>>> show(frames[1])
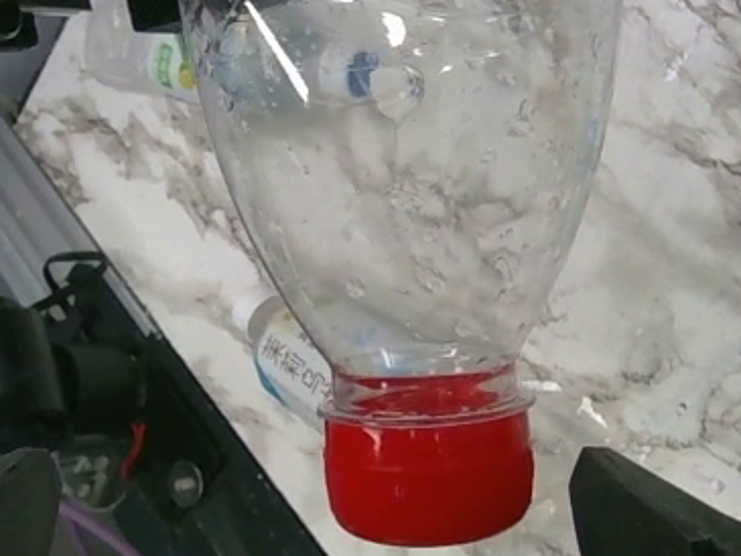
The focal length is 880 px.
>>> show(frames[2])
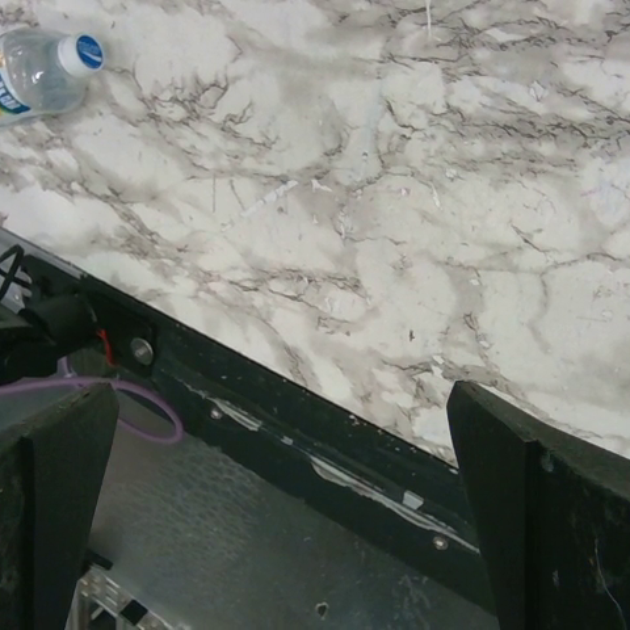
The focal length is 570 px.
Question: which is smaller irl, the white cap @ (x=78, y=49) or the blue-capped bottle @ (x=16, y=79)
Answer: the white cap

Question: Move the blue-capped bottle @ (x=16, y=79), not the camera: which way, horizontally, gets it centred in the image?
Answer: right

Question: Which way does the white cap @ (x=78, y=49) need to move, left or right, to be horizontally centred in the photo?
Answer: right

